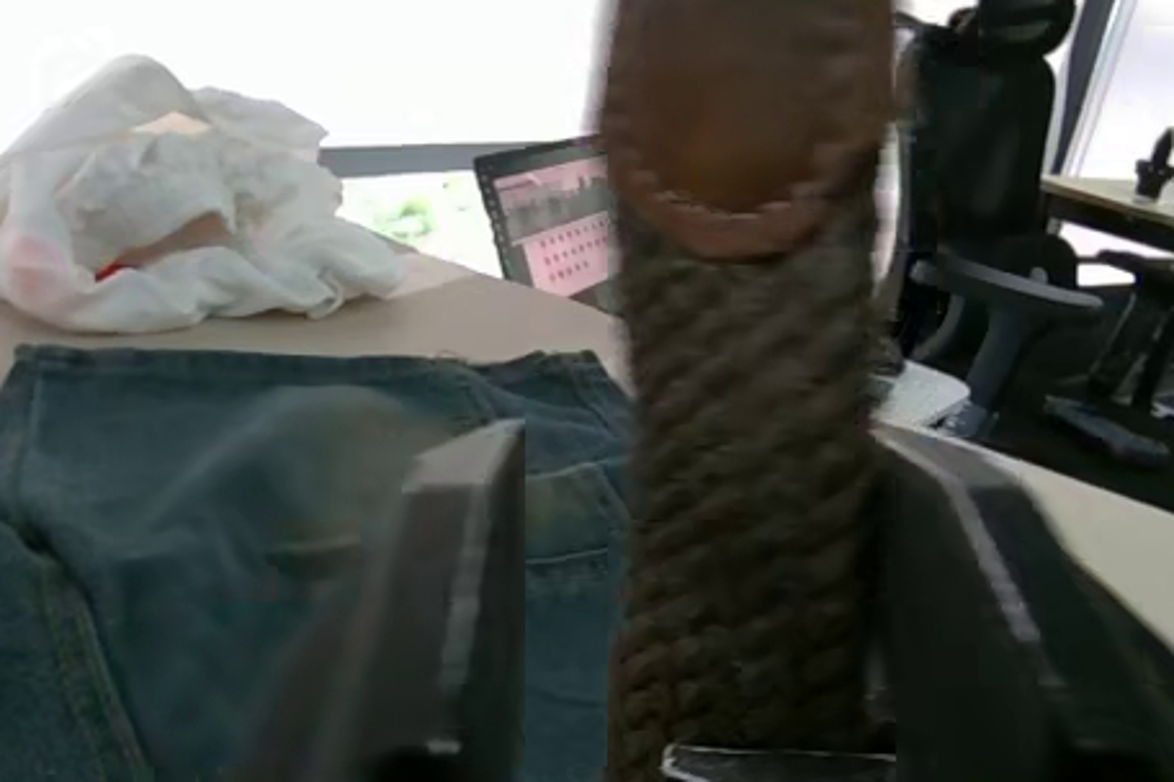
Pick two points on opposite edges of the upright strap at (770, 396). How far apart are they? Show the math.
Physical size ~ 2.1 cm
Endpoints: (634, 396), (874, 396)
Size in pixels = 874 - 634 = 240 px
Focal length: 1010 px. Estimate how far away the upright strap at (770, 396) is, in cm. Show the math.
Distance = focal length * physical size / size in pixels = 1010 * 2.1 / 240 = 8.8 cm
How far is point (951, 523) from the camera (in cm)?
7.7
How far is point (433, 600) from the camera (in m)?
0.068
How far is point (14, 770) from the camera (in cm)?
23.7
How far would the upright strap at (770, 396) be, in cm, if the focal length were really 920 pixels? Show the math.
Distance = focal length * physical size / size in pixels = 920 * 2.1 / 240 = 8.1 cm
